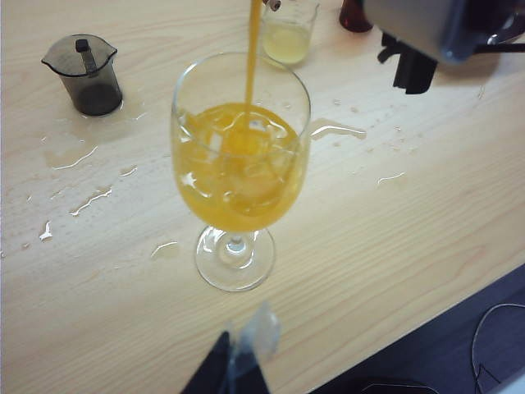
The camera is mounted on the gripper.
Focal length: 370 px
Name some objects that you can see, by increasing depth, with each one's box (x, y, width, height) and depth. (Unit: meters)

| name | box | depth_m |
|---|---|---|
| small black measuring cup | [42, 34, 80, 82] | 0.388 |
| clear glass beaker | [260, 0, 59, 65] | 0.462 |
| brown glass bottle | [340, 0, 32, 33] | 0.492 |

